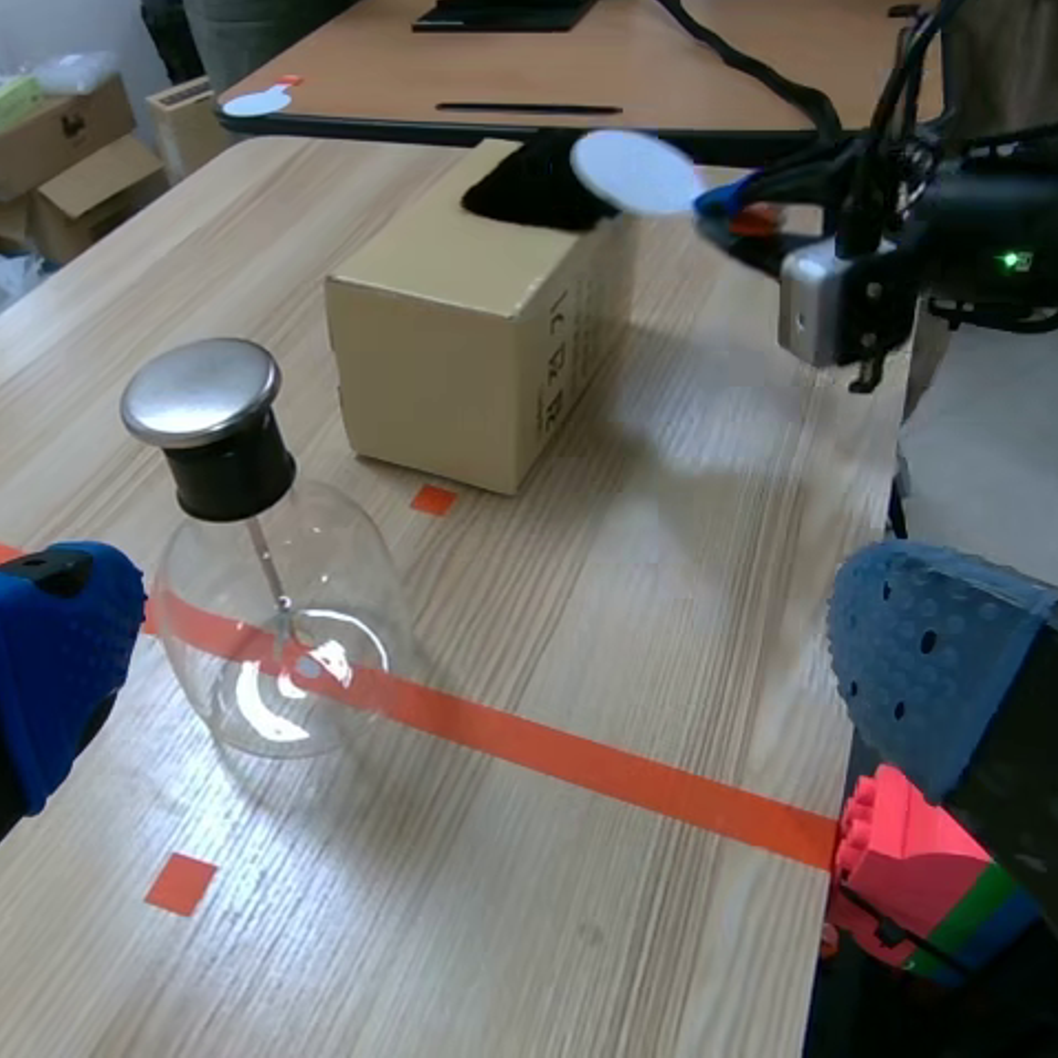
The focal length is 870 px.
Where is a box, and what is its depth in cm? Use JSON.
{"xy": [471, 328], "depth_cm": 37.6}
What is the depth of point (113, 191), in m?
2.12
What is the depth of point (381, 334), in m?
0.40
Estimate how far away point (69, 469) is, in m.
0.48
